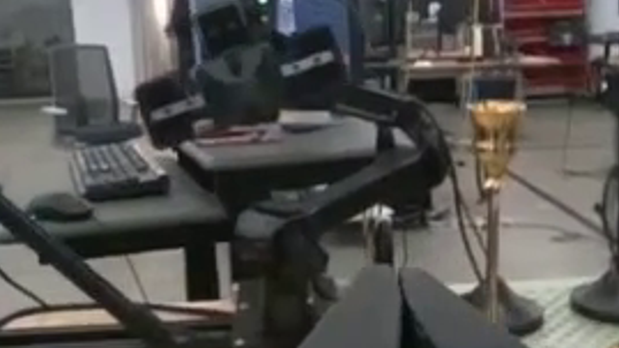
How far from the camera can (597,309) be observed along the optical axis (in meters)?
0.500

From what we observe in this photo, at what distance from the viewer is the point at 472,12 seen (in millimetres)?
5007

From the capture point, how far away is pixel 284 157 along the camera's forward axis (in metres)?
1.213

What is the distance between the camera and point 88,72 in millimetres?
4317

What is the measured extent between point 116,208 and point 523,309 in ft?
2.763

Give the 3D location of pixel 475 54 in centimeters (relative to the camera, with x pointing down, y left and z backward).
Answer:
(-81.5, -113.0, -503.2)

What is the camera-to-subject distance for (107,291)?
800 millimetres

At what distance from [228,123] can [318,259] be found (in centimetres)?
22.9

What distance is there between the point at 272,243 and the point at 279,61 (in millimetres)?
217

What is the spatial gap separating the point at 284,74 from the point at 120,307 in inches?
12.80

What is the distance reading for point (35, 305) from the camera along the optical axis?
0.958m

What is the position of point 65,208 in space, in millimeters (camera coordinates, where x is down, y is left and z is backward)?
(53, 372, -1143)

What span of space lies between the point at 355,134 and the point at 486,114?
3.161ft

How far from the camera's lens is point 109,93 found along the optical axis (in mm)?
4420

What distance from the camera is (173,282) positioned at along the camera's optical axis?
46.76 inches

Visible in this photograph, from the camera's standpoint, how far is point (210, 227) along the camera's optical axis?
117.5cm

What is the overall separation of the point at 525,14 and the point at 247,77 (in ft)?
15.910

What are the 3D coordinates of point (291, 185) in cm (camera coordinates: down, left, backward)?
(1.9, 2.9, -121.7)
